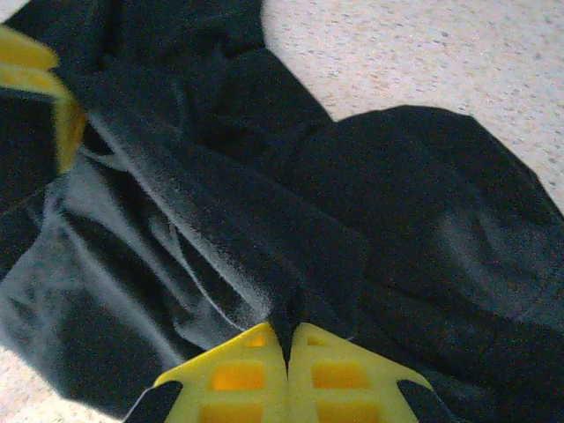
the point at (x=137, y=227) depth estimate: 20.7 centimetres
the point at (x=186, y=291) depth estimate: 20.9 centimetres
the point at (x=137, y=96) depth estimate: 27.1 centimetres
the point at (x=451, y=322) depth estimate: 22.3 centimetres
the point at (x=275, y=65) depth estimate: 26.2 centimetres
